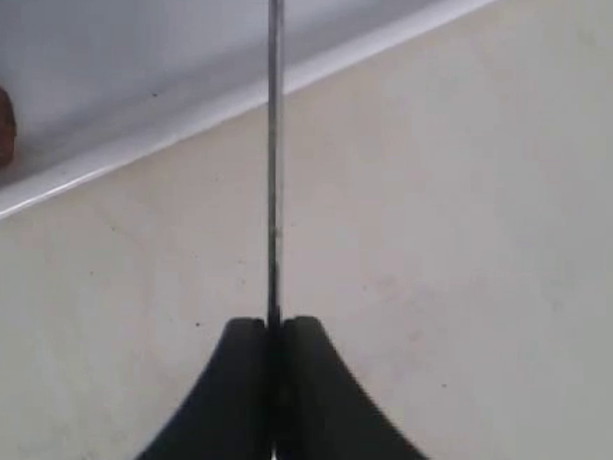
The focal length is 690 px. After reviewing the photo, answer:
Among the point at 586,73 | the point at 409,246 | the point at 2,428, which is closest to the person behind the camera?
the point at 2,428

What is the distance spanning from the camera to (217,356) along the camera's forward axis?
0.10 m

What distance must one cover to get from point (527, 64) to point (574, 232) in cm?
5.4

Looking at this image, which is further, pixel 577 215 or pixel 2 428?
pixel 577 215

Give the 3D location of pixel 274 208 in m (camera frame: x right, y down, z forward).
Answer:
(-0.009, -0.006, 0.195)

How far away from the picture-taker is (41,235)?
0.611ft

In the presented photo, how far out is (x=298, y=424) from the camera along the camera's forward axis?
0.283 feet

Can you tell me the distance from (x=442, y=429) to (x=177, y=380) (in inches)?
2.71

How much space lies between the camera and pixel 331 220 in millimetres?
196

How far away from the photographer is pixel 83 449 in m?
0.17

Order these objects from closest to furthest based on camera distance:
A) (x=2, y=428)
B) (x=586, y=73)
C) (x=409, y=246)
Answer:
(x=2, y=428), (x=409, y=246), (x=586, y=73)

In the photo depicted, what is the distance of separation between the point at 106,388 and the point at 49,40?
0.10 metres

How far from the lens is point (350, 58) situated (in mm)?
201

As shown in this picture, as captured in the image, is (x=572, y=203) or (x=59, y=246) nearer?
(x=59, y=246)

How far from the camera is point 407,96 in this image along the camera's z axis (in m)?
0.21

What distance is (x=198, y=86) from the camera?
0.20m

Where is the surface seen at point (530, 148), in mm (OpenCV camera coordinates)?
(66, -24, 209)

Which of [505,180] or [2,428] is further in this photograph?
[505,180]

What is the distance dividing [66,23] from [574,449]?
0.18 metres

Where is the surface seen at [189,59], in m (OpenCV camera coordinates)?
(-0.035, -0.051, 0.202)

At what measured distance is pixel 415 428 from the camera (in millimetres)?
185

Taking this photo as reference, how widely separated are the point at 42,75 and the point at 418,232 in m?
0.12

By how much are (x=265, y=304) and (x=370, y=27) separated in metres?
0.09
